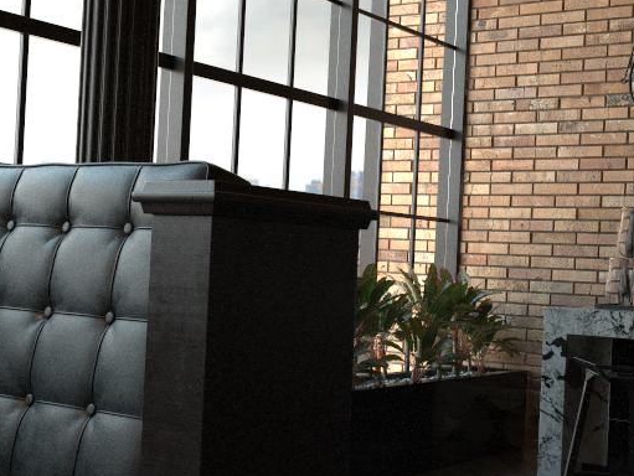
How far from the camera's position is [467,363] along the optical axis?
6.69m

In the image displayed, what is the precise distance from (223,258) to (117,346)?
0.33m

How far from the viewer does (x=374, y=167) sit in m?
6.12

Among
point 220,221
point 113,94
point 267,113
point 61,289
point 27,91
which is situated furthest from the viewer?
point 267,113

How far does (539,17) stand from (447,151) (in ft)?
3.18

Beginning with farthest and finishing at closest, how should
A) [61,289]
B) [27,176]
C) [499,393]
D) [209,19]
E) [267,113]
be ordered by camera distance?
[499,393] → [267,113] → [209,19] → [27,176] → [61,289]

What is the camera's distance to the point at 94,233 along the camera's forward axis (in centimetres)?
216

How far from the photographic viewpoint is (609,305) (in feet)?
14.4

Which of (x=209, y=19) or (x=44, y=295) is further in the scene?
(x=209, y=19)

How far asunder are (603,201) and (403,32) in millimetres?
1501

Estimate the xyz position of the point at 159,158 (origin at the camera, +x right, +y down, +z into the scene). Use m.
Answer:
(-0.68, -0.34, 4.79)

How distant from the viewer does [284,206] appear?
6.37 feet

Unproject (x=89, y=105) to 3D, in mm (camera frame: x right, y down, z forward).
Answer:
(-581, -339, 2860)

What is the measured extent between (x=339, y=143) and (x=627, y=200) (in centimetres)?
169

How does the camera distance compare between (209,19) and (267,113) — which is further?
(267,113)

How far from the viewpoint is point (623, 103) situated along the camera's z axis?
6172mm

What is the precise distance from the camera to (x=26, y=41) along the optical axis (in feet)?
13.8

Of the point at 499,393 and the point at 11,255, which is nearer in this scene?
the point at 11,255

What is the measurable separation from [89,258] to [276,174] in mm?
3313

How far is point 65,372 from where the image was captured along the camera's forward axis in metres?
2.11

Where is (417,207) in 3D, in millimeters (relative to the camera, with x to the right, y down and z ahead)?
(597, -180, 6505)

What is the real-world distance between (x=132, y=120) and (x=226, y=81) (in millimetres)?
2293

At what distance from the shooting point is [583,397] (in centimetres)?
399
